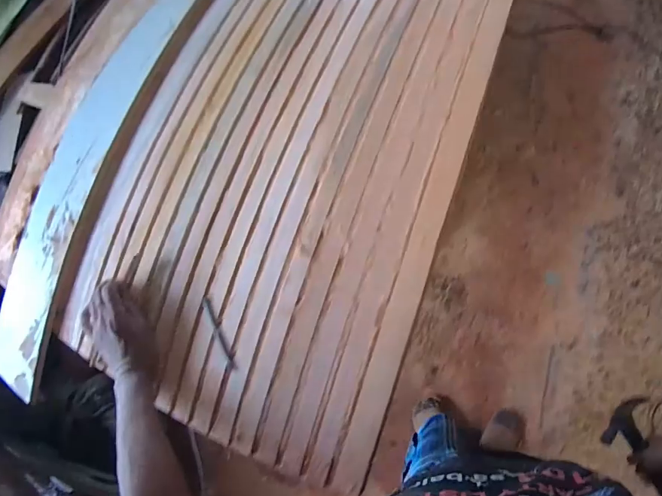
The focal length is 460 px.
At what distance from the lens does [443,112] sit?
0.56 metres

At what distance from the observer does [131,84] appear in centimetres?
69.1

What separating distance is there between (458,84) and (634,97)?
44.23 inches

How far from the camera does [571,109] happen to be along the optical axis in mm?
1355

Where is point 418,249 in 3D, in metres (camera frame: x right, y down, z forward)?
(0.102, 0.002, 0.536)

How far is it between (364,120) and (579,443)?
105.0cm

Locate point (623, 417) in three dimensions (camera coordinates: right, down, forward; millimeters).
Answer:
(502, 332, 679)

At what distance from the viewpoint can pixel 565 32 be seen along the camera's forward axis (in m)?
1.47

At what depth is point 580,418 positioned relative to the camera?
1.08 m

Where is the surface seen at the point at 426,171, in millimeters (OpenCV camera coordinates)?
(117, -94, 553)

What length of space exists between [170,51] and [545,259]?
3.808ft

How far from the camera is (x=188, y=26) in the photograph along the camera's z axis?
2.316 feet

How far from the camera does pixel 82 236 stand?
2.137 feet

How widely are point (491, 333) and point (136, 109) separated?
1.12 m

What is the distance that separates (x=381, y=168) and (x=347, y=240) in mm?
99

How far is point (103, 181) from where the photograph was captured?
664 mm

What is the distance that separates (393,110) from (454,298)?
2.973 ft

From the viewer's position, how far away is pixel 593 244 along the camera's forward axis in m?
1.20
